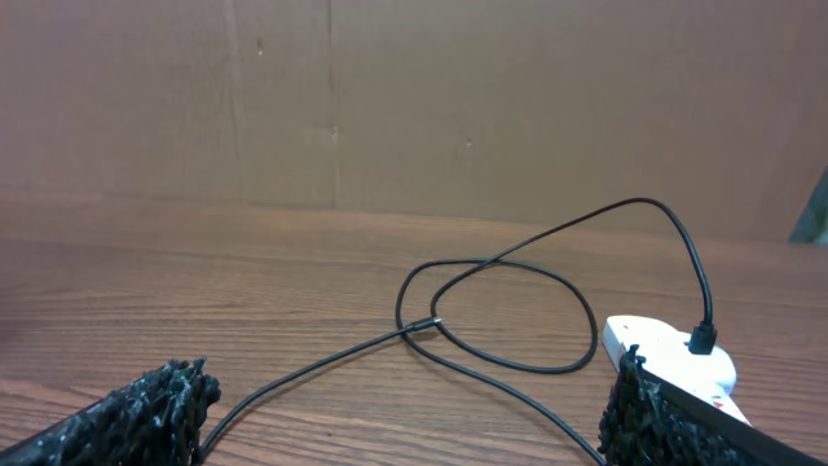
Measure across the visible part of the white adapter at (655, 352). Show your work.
Physical span: about 10.5 cm
Edges: (602, 330), (734, 384)
Span in the image = sqrt((734 - 602)^2 + (384 - 330)^2) = 143 px
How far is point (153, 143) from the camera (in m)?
0.64
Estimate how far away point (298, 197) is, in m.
0.65
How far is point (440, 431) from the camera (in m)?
0.29
